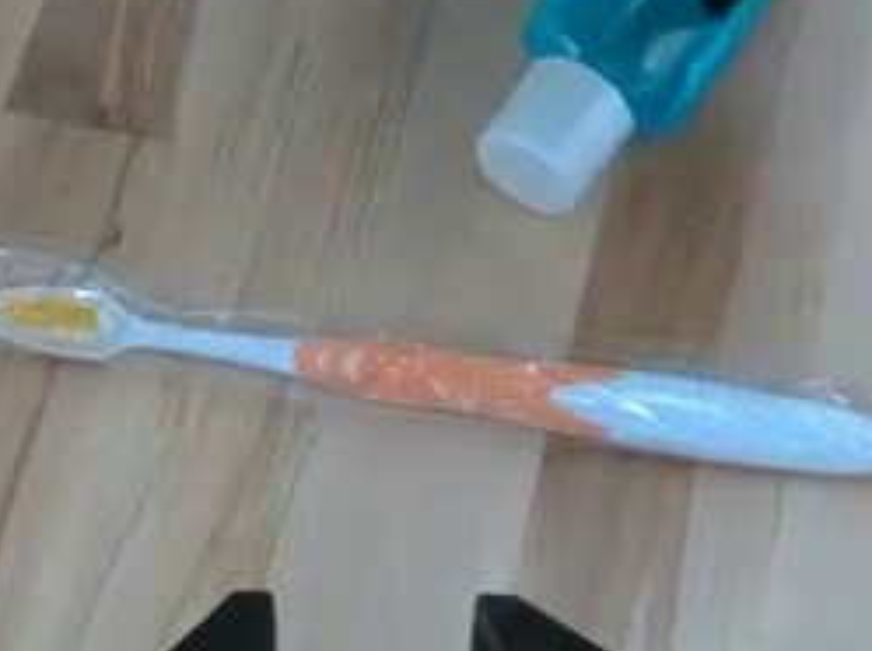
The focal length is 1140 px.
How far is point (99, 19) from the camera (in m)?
0.254
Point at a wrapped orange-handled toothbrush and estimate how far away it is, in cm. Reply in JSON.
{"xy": [478, 383], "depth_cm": 21.5}
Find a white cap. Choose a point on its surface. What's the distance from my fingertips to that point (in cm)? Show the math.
Where the fingertips would meet: at (379, 639), depth ≈ 10.9 cm
White cap: at (565, 138), depth ≈ 20.9 cm
Ahead = object depth - fingertip depth = 20.9 - 10.9 = 10.0 cm
Right of the fingertips ≈ 4.4 cm
Down from the fingertips ≈ -7.6 cm
Straight-line distance = sqrt(ahead^2 + right^2 + down^2) = sqrt(10.0^2 + 4.4^2 + (-7.6)^2) = 13.3 cm
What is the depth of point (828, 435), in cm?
20.0
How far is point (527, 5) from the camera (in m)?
0.239
